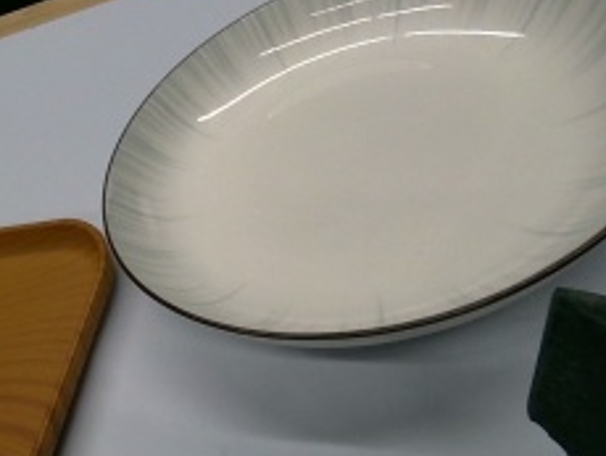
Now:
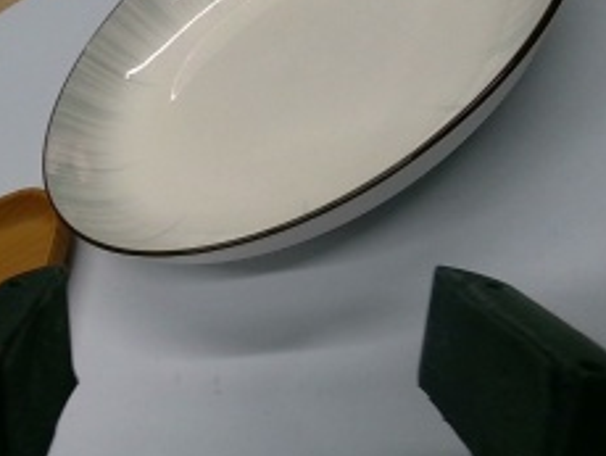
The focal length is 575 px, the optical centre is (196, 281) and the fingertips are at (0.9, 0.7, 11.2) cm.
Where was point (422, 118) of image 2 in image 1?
[507, 238]
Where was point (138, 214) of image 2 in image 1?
[195, 273]
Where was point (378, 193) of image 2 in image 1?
[465, 317]
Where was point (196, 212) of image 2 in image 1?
[257, 283]
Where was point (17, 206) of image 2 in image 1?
[54, 234]
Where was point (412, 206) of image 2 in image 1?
[490, 322]
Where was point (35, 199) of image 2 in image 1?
[78, 231]
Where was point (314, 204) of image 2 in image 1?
[392, 310]
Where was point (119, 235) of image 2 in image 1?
[176, 293]
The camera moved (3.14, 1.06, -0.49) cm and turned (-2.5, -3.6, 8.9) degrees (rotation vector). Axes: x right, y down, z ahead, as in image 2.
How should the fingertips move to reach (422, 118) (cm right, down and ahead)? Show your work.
Same point in image 1: (507, 238)
Lens distortion: small
Without the rotation = (507, 238) rotated by (2.5, 3.6, -8.9) degrees = (544, 158)
Parallax in x = 544 - 422 = 122 px
Pixels from centre = 544 - 196 = 348 px
Depth = (focal length × move right - pixels from centre × move ahead) / parallax = (575 × 3.14 - 348 × (-0.49)) / 122 = (1805.5 - (-170.52)) / 122 = 1976.02 / 122 = 16.2 cm
Right of the camera = (x - centre x) × depth / focal length = (422 - 196) × 16.2 / 575 = 6.4 cm
Down from the camera = (y - centre y) × depth / focal length = (118 - 281) × 16.2 / 575 = -4.6 cm
From the fingertips = (right, down, depth) - fingertips = (6.4, -4.6, 16.2) - (0.9, 0.7, 11.2) = (5.5, -5.3, 5.0) cm
Would closing now pinch that exact spot? no
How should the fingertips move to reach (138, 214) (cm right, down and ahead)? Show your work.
Same point in image 1: (195, 273)
Lens distortion: small
Without the rotation = (195, 273) rotated by (2.5, 3.6, -8.9) degrees = (228, 245)
Parallax in x = 228 - 138 = 90 px
Pixels from centre = 228 - 196 = 32 px
Depth = (focal length × move right - pixels from centre × move ahead) / parallax = (575 × 3.14 - 32 × (-0.49)) / 90 = (1805.5 - (-15.68)) / 90 = 1821.18 / 90 = 20.2 cm
Right of the camera = (x - centre x) × depth / focal length = (138 - 196) × 20.2 / 575 = -2.0 cm
Down from the camera = (y - centre y) × depth / focal length = (214 - 281) × 20.2 / 575 = -2.4 cm
From the fingertips = (right, down, depth) - fingertips = (-2.0, -2.4, 20.2) - (0.9, 0.7, 11.2) = (-2.9, -3.1, 9.0) cm
Would closing now pinch that exact spot? no
